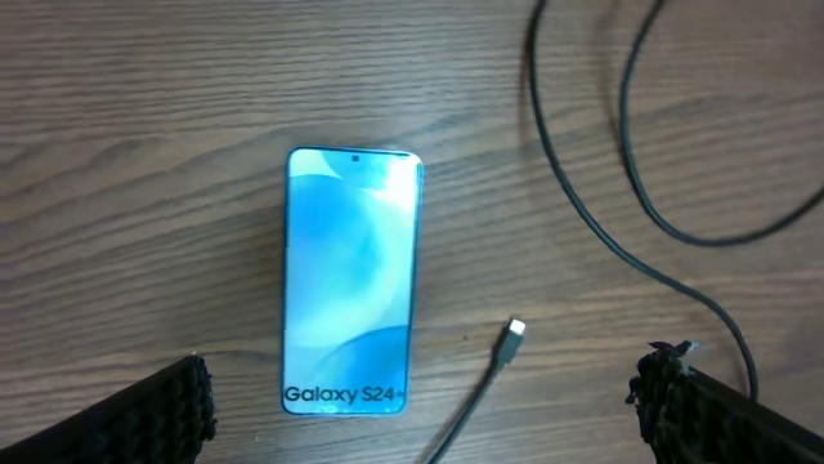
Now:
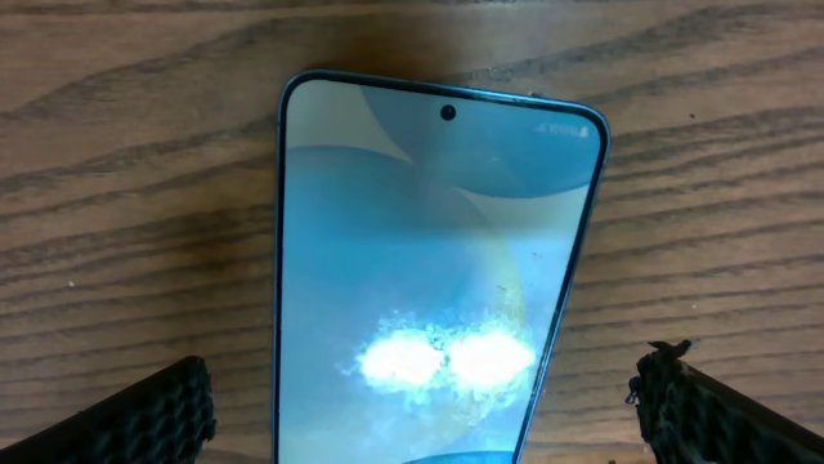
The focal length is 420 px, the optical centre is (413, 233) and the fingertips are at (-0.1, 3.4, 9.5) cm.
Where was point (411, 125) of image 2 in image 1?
[341, 164]
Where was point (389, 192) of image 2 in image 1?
[333, 193]
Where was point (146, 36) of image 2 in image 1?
[227, 137]
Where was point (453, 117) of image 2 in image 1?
[358, 160]
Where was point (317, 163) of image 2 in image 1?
[303, 181]
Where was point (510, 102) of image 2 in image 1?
[381, 153]
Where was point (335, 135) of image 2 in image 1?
[310, 170]
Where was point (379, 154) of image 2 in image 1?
[328, 176]
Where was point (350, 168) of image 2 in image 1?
[317, 182]
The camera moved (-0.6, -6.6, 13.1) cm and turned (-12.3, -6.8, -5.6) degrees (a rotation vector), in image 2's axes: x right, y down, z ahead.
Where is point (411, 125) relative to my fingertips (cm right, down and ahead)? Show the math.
Match in image 1: (341, 164)
Lens distortion: small
Without the rotation = (341, 164) rotated by (12.3, 6.8, 5.6) degrees = (401, 63)
Disparity in y = 63 - 125 = -62 px
Pixels from centre = 63 - 233 = -170 px
Depth = (focal length · move down - pixels from centre · move ahead) / disparity = (420 · (-6.6) - (-170) · 13.1) / (-62) = (-2772 - (-2227)) / (-62) = -545 / (-62) = 8.8 cm
Right of the camera = (x - centre x) · depth / focal length = (411 - 413) · 8.8 / 420 = 0.0 cm
Down from the camera = (y - centre y) · depth / focal length = (125 - 233) · 8.8 / 420 = -2.3 cm
From the fingertips = (right, down, depth) - fingertips = (0.0, -2.3, 8.8) - (-0.1, 3.4, 9.5) = (0.1, -5.7, -0.7) cm
Between the fingers? no
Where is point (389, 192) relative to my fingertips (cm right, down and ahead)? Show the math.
Match in image 1: (333, 193)
Lens distortion: small
Without the rotation = (333, 193) rotated by (12.3, 6.8, 5.6) degrees = (390, 94)
Disparity in y = 94 - 192 = -98 px
Pixels from centre = 94 - 233 = -139 px
Depth = (focal length · move down - pixels from centre · move ahead) / disparity = (420 · (-6.6) - (-139) · 13.1) / (-98) = (-2772 - (-1820.9)) / (-98) = -951.1 / (-98) = 9.7 cm
Right of the camera = (x - centre x) · depth / focal length = (389 - 413) · 9.7 / 420 = -0.6 cm
Down from the camera = (y - centre y) · depth / focal length = (192 - 233) · 9.7 / 420 = -0.9 cm
From the fingertips = (right, down, depth) - fingertips = (-0.6, -0.9, 9.7) - (-0.1, 3.4, 9.5) = (-0.5, -4.3, 0.2) cm
Between the fingers? no
